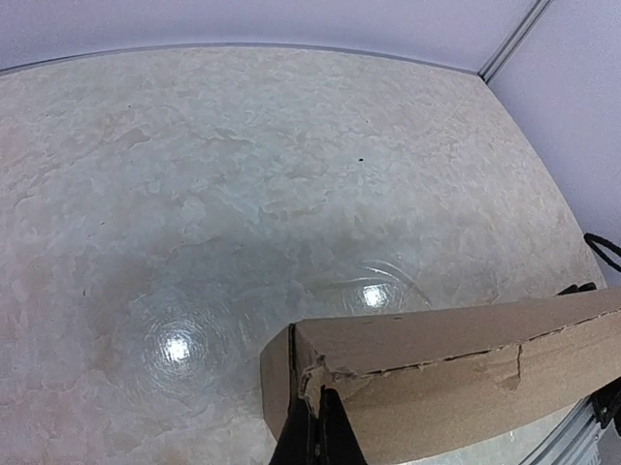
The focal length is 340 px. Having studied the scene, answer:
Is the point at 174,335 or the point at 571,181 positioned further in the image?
the point at 571,181

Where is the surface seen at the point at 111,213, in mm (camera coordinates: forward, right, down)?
(306, -202, -20)

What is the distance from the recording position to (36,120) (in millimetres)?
324

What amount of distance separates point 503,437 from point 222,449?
0.310 m

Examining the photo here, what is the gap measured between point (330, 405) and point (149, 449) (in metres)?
0.236

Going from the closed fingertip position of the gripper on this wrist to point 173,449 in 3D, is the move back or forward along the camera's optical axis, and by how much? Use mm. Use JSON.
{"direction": "forward", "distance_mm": 131}

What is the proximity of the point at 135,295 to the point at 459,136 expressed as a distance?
1.813 feet

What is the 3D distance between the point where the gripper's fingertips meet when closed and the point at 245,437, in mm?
204

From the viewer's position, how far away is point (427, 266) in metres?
0.390

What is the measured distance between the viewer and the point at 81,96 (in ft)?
1.183

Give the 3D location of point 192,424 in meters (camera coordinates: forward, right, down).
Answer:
(0.241, -0.098, 0.158)

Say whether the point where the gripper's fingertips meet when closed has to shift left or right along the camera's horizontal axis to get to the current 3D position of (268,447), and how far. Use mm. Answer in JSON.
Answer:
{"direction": "left", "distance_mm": 38}

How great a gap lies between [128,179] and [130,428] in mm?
248

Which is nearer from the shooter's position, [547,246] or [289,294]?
[289,294]

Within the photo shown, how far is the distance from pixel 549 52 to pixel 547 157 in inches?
10.27

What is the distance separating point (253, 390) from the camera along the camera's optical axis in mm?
271

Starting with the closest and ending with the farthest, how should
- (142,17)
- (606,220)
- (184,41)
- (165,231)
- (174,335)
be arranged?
(174,335), (165,231), (142,17), (184,41), (606,220)

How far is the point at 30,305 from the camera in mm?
237

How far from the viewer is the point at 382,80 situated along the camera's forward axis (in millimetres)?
562

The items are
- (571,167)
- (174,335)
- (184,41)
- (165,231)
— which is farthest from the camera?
(571,167)

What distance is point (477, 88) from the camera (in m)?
0.692

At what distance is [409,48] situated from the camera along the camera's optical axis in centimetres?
65.3

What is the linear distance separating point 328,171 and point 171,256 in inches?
8.30

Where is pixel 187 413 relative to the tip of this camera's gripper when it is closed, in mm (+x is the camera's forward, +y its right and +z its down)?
(151, -104, 99)

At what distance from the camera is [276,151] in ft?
1.332

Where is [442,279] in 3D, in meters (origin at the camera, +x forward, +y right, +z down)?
(0.389, 0.157, 0.055)

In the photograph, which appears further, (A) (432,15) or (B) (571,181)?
(B) (571,181)
